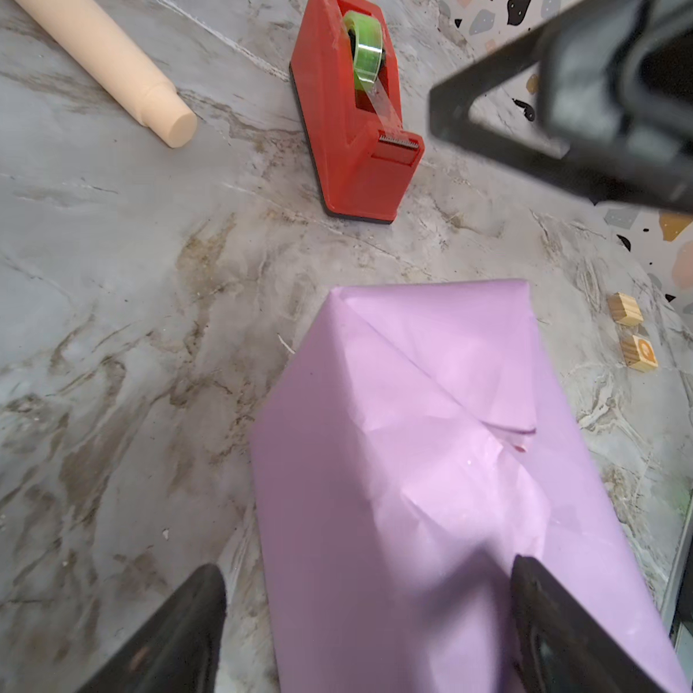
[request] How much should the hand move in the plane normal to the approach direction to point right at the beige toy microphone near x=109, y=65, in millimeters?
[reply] Move the gripper 148 mm to the left and 134 mm up.
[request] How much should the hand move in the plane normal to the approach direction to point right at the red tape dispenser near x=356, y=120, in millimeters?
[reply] Aligning the claw with the red tape dispenser near x=356, y=120 in gripper coordinates takes 5 mm to the left and 110 mm up.
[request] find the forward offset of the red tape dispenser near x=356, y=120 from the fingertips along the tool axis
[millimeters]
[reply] That'd be 249 mm.
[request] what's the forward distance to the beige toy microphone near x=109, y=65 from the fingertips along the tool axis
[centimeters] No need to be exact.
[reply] Roughly 22 cm ahead of the tips.
